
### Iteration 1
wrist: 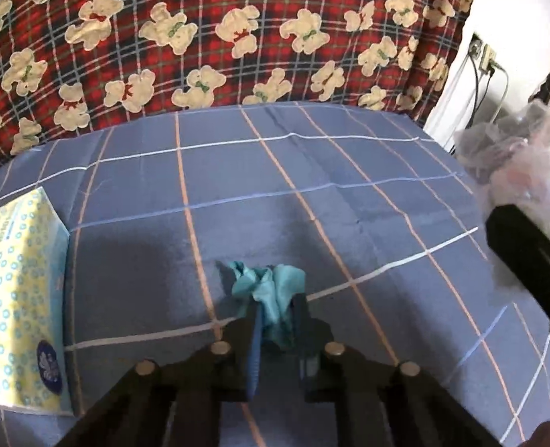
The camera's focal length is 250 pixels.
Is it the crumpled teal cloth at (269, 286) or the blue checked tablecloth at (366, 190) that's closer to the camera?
The crumpled teal cloth
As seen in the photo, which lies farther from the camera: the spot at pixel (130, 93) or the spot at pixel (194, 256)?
The spot at pixel (130, 93)
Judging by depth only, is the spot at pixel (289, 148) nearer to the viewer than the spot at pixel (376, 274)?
No
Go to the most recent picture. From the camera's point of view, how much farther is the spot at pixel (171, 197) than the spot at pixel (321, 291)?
36 mm
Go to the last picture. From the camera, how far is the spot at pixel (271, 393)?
99 mm

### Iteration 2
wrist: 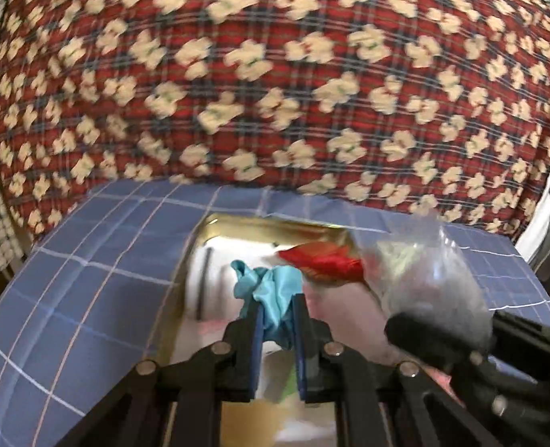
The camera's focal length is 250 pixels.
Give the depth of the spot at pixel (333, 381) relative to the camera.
63 mm
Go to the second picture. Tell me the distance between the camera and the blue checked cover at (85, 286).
231 mm
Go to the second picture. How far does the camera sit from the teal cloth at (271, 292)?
113 mm
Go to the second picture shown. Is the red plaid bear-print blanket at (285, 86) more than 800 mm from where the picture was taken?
No
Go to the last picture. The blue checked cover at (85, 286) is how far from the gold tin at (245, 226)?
232 mm
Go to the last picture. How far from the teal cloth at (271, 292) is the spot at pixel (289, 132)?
361 mm
